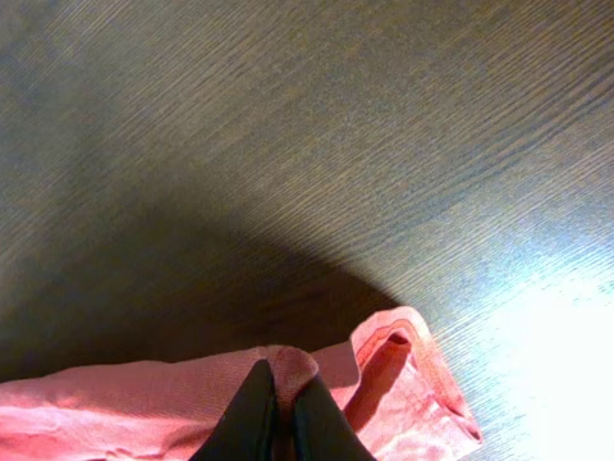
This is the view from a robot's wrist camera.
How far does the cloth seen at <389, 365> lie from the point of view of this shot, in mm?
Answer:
293
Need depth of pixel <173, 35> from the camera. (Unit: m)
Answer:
0.32
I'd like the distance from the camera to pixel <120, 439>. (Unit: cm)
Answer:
31
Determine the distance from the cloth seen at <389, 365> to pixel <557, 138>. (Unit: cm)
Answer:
19
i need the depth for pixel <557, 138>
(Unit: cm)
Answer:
29
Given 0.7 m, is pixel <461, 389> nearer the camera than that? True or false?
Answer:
true
